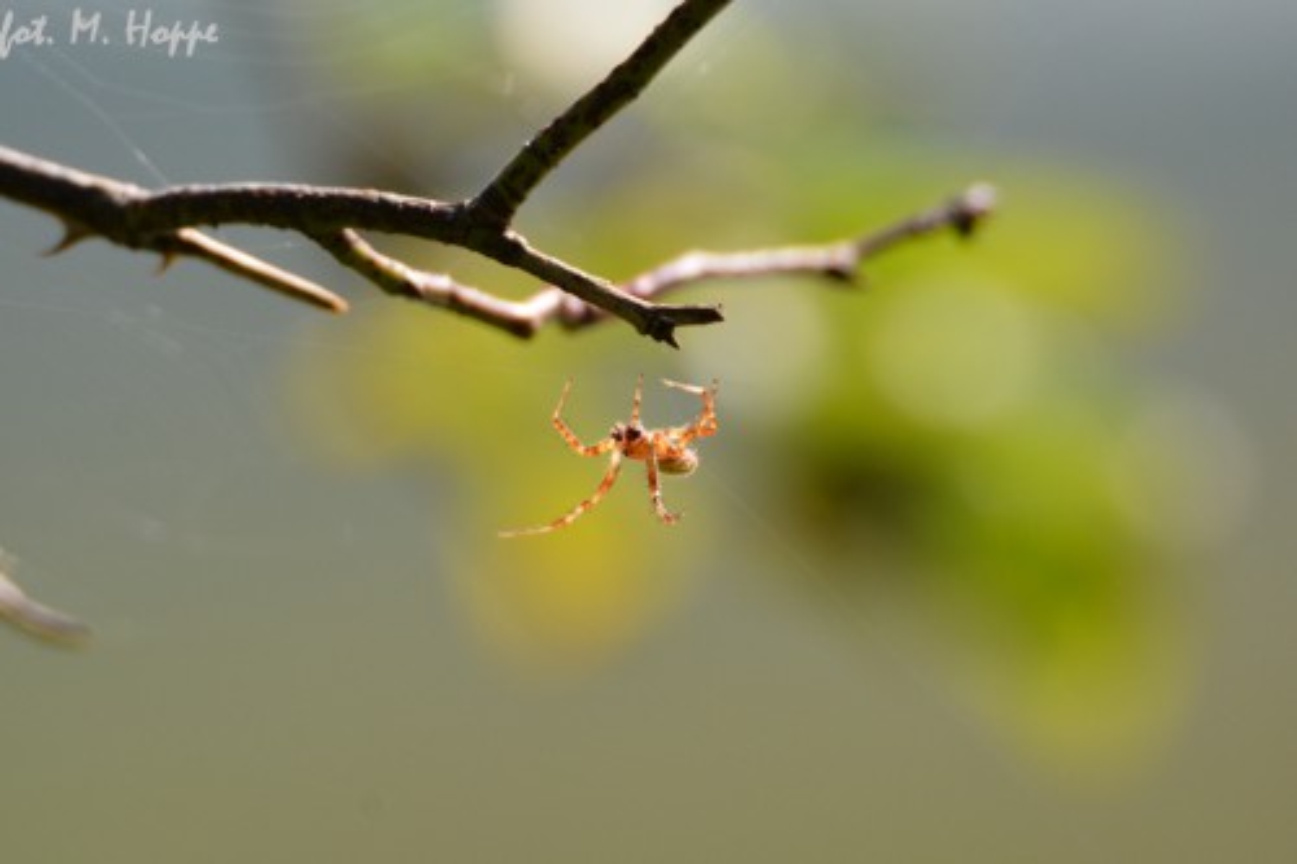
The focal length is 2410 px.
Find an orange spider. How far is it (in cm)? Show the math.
Location: (639, 450)
Opposite edges: (501, 533), (714, 408)
Size in pixels = √((714 − 501)² + (533 − 408)²) = 247 px
Real size ≈ 1.8 cm
Depth = focal length × real size ÷ size in pixels = 2410 × 1.8 ÷ 247 = 17.6 cm
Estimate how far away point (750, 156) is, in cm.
16.4
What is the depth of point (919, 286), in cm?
15.6
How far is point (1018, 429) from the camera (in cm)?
15.3
